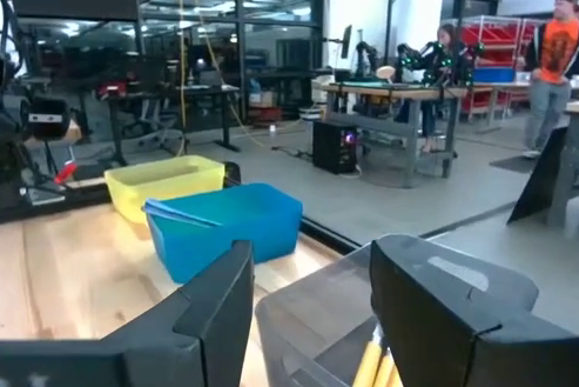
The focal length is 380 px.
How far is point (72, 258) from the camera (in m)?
0.510
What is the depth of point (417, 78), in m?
3.401
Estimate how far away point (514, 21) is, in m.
5.244
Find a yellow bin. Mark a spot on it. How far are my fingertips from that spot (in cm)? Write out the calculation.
Where the fingertips would meet: pixel (321, 259), depth ≈ 10.9 cm
Yellow bin: pixel (201, 174), depth ≈ 66.7 cm
Forward = object depth - fingertip depth = 66.7 - 10.9 = 55.8 cm
Right of the fingertips ≈ -15.4 cm
Down from the fingertips ≈ -5.3 cm
Straight-line distance = √(forward² + right² + down²) = √(55.8² + (-15.4)² + (-5.3)²) = 58.1 cm
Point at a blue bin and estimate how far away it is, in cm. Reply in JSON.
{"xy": [230, 209], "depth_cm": 57.4}
